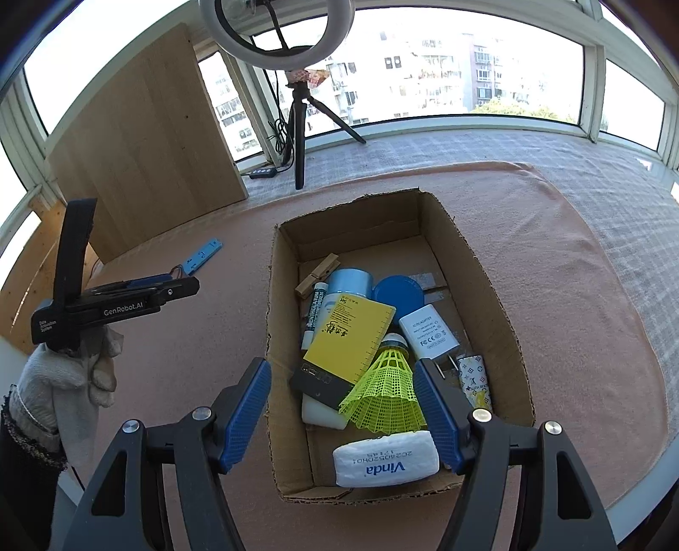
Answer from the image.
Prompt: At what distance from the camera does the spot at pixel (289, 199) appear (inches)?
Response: 16 inches

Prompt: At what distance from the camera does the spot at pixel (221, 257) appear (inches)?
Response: 15 inches

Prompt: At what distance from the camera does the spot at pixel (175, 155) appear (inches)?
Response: 15 inches

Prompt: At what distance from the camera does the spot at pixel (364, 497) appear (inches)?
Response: 5 inches

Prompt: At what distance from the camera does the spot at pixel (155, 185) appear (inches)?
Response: 16 inches

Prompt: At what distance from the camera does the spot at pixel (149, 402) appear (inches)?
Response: 10 inches

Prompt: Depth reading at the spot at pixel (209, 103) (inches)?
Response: 13 inches

